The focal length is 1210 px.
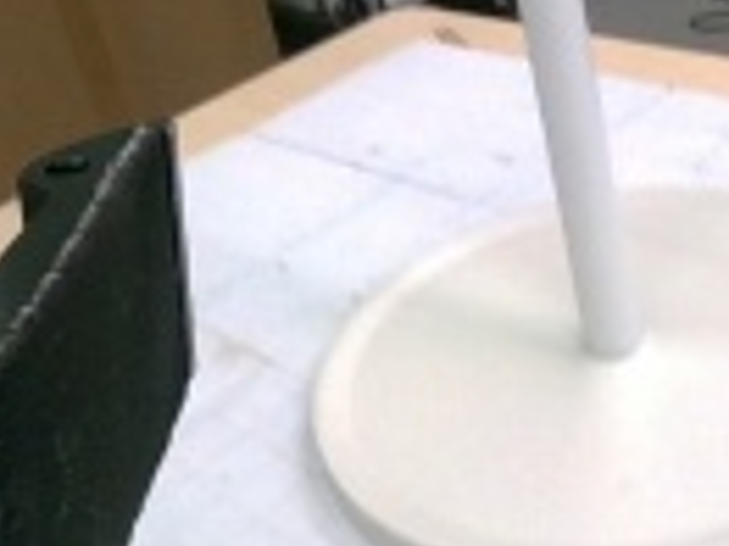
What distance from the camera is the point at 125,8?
215.7cm

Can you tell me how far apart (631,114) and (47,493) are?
0.52 metres

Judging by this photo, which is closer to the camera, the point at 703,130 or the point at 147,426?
the point at 147,426

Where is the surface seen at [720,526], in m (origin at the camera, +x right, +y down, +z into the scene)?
(0.096, 0.068, 0.328)

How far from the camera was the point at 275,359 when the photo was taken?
47.2cm

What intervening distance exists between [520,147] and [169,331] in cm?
48.8

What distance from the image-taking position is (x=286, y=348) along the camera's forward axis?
1.558 ft

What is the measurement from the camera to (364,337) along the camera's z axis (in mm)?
448

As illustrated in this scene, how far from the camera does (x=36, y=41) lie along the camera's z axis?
207.5cm

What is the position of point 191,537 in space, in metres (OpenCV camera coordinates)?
(-0.053, 0.082, 0.396)

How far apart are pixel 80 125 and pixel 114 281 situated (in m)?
2.16

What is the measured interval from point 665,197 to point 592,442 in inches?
5.81

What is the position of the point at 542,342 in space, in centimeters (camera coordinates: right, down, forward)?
(6.2, 2.3, 41.9)

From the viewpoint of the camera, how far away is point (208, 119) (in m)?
0.75

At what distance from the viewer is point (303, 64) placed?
2.622 feet

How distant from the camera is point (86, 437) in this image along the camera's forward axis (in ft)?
0.27

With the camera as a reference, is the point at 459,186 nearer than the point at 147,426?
No

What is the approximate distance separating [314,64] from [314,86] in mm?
41

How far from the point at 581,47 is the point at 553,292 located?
117 millimetres

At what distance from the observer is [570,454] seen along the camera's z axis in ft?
1.20
